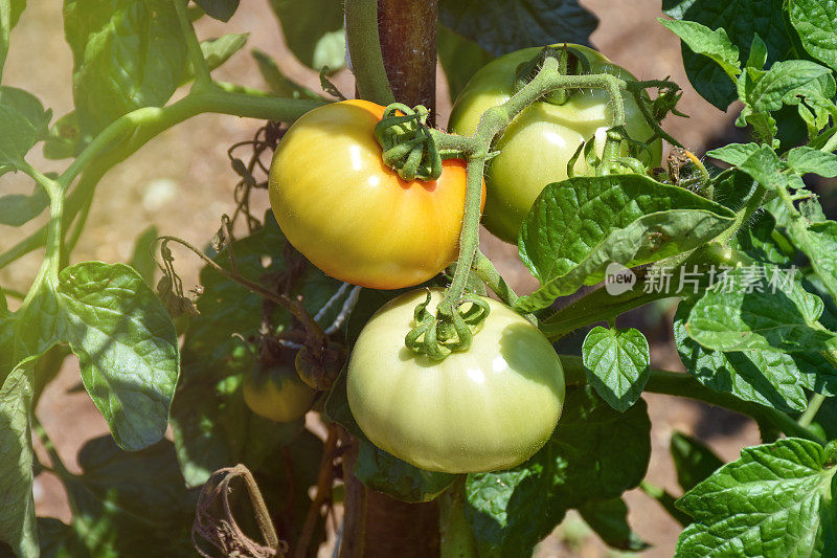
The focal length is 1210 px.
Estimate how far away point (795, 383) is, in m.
0.42
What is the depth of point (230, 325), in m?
0.60
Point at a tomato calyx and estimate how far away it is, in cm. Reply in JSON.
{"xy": [446, 327], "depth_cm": 40.5}
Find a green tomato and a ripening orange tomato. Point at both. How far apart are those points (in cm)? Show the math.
Green tomato: at (455, 392), depth ≈ 40.2 cm
Ripening orange tomato: at (362, 202), depth ≈ 41.5 cm
Offset in the image plane ≈ 7.1 cm
Depth offset = 41.5 - 40.2 = 1.3 cm
Straight-line distance = √(offset in the image plane² + depth offset²) = √(7.1² + 1.3²) = 7.2 cm
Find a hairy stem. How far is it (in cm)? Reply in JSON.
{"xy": [482, 148], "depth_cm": 42.1}
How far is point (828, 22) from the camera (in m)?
0.44
